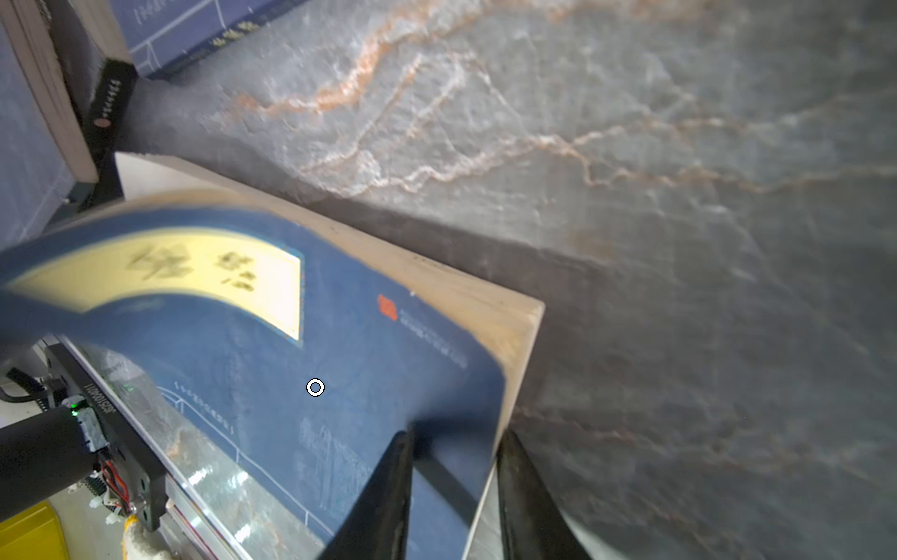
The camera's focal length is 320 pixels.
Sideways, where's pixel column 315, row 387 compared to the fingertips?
left by 47 millimeters
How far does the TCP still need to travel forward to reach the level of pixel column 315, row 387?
21 millimeters
